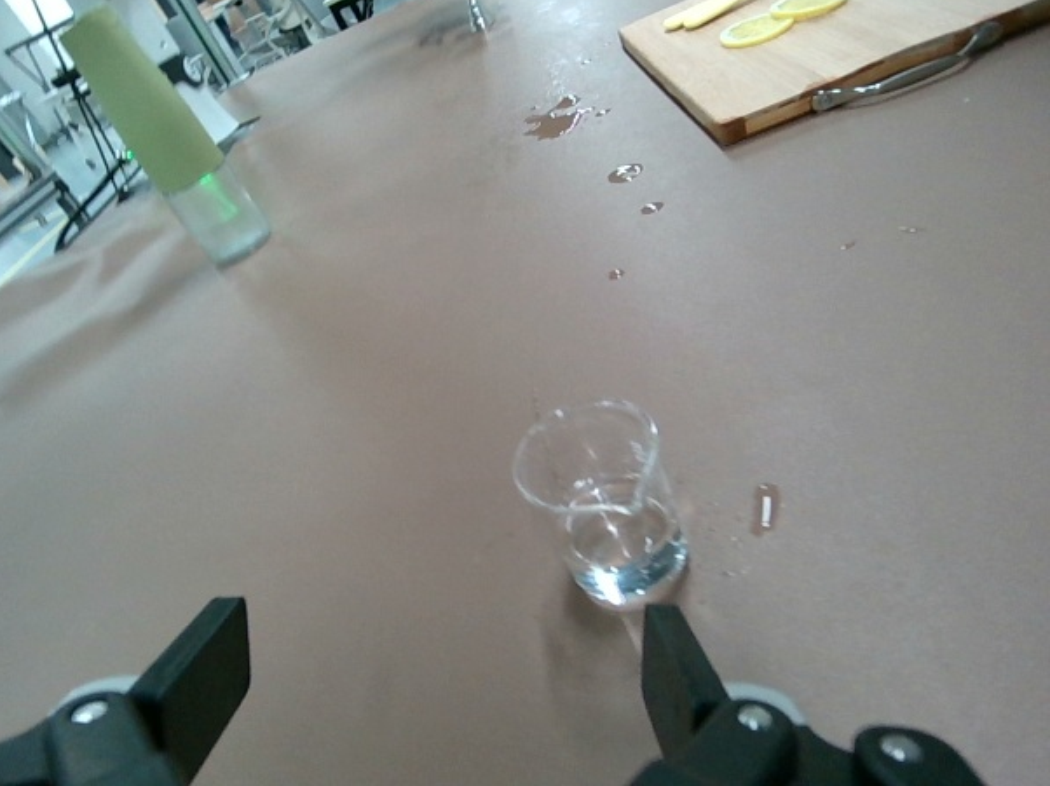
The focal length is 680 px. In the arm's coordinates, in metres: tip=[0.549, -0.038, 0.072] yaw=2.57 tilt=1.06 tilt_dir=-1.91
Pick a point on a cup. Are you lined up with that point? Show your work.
Cup: at (621, 537)
Where the gripper would land if lowered vertically: (556, 743)
Offset right in the picture: about 0.036 m
Offset up in the picture: about 0.053 m
Picture right, in the arm's axes = (cos(yaw), sin(yaw)) = (cos(2.57), sin(2.57)) = (-0.841, 0.541)
Picture up, in the arm's axes = (-sin(yaw), cos(yaw)) = (-0.541, -0.841)
Move = offset right * picture right + offset up * picture up = 0.036 * (-0.841, 0.541) + 0.053 * (-0.541, -0.841) = (-0.059, -0.025) m
Target = tip + move = (0.549, -0.038) + (-0.059, -0.025) = (0.490, -0.063) m
Length of the move = sqrt((-0.059)^2 + (-0.025)^2) = 0.064 m
Lined up (within 0.02 m)? 0.064 >= 0.02, so no
